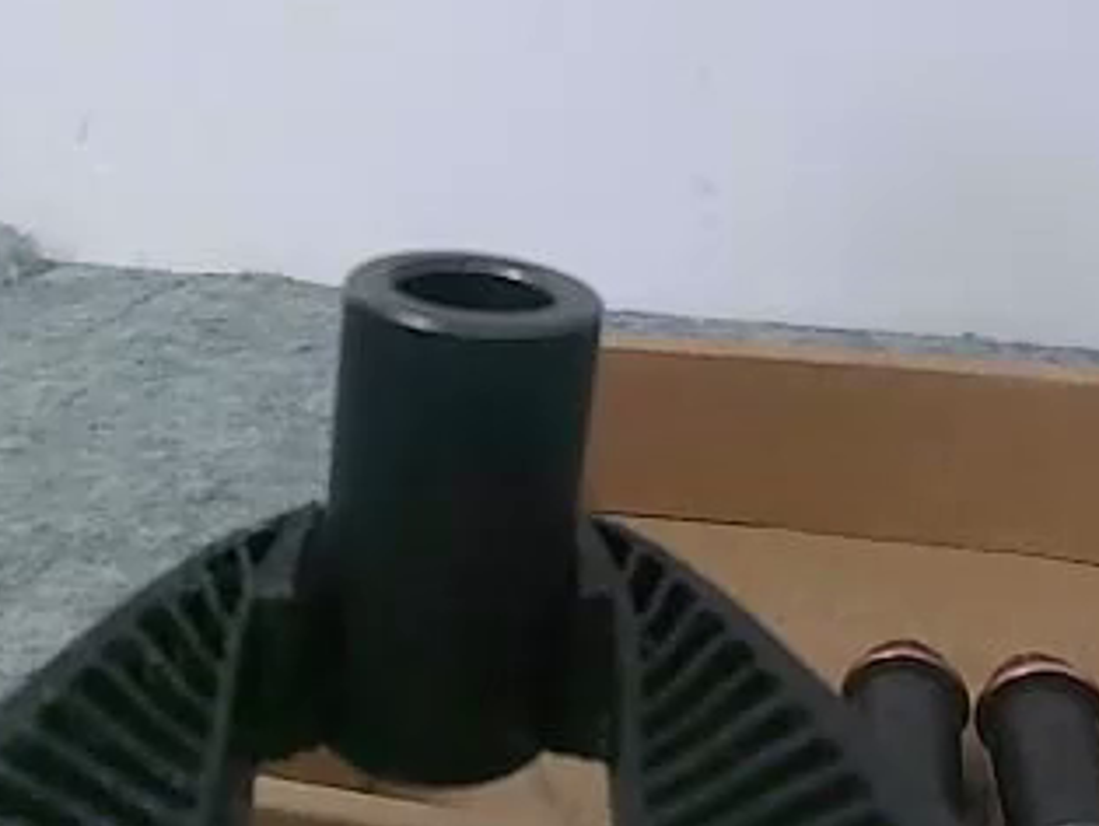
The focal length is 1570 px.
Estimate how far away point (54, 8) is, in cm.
51.8
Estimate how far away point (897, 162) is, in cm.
44.7
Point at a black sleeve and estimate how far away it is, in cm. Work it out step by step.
Location: (467, 470)
Edges: (434, 781), (471, 254)
Size in pixels = √((471 - 434)² + (781 - 254)²) = 528 px
True size ≈ 3.9 cm
Depth = focal length × true size / size in pixels = 1570 × 3.9 / 528 = 11.6 cm
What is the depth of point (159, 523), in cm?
36.6
